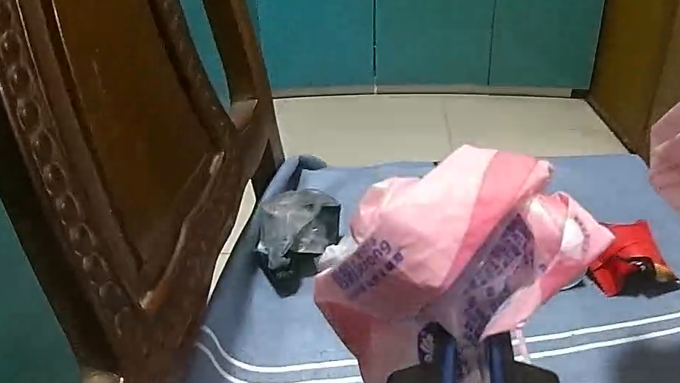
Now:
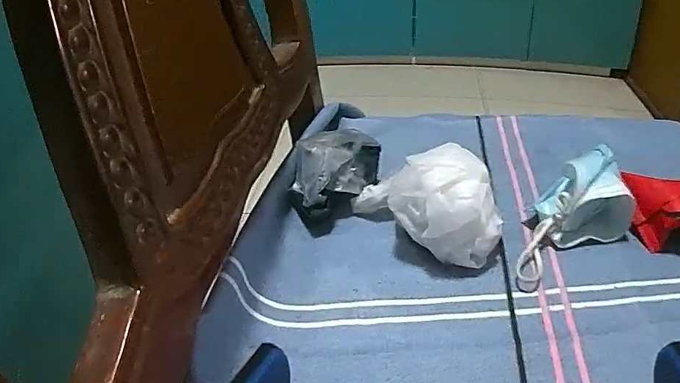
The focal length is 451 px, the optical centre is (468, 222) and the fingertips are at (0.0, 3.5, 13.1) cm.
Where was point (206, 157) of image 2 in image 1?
[172, 235]
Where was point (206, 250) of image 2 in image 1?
[180, 329]
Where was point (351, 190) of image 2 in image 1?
[314, 250]
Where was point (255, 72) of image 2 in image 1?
[214, 137]
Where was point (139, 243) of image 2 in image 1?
[117, 333]
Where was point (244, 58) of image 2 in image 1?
[203, 125]
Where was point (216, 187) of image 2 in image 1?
[184, 264]
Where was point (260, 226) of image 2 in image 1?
[228, 288]
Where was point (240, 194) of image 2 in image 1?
[207, 265]
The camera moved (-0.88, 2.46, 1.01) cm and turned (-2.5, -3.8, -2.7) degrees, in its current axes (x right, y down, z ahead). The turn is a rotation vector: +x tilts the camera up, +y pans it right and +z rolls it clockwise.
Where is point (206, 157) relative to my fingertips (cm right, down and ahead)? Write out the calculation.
Match in image 1: (172, 235)
Lens distortion: too large to triangulate
Depth by eye ≈ 20.4 cm
Right of the camera ≈ -13.6 cm
Down from the camera ≈ -3.4 cm
From the fingertips = (right, down, depth) - fingertips = (-13.6, -3.4, 20.4) - (0.0, 3.5, 13.1) = (-13.6, -6.9, 7.3) cm
If I closed now, would that point be between the fingertips? no
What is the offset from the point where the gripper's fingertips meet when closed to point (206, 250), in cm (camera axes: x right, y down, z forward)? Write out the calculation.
Match in image 1: (180, 329)
Lens distortion: too large to triangulate
Depth by eye ≈ 19.0 cm
Right of the camera ≈ -12.6 cm
Down from the camera ≈ 1.3 cm
From the fingertips = (right, down, depth) - fingertips = (-12.6, 1.3, 19.0) - (0.0, 3.5, 13.1) = (-12.6, -2.2, 5.9) cm
If I closed now, would that point be between the fingertips? no
